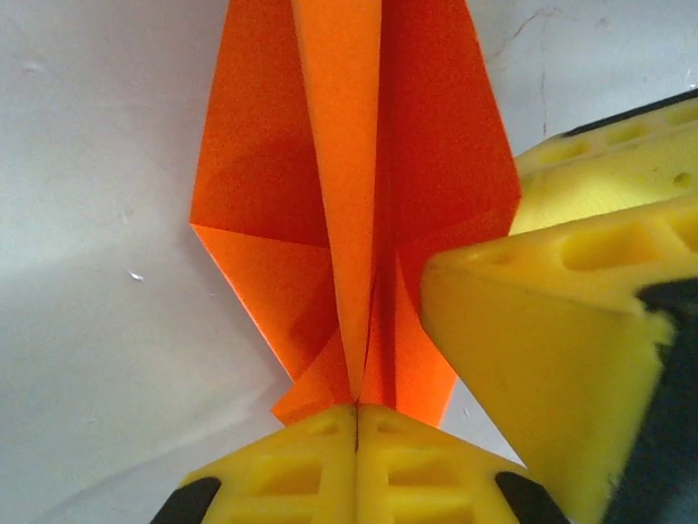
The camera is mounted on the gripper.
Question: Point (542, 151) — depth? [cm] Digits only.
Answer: 10

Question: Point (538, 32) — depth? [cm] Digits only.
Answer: 13

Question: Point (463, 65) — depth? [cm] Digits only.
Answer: 7

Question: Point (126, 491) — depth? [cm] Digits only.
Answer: 9

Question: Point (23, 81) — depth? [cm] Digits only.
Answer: 7

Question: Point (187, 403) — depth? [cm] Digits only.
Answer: 9

